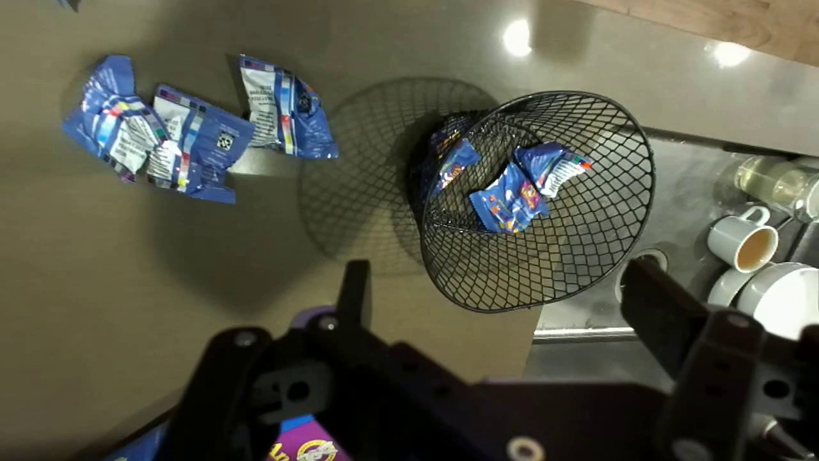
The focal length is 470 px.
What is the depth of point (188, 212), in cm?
37.8
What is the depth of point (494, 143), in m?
0.433
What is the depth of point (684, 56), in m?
0.460
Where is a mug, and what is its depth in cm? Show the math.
Pixel: (746, 240)
Edge pixels: (733, 268), (750, 220)
Apparent span = √((750 - 733)² + (268 - 220)²) = 51 px
True span ≈ 8.5 cm
Distance from the camera = focal length · true span / apparent span = 470 · 8.5 / 51 = 78.3 cm
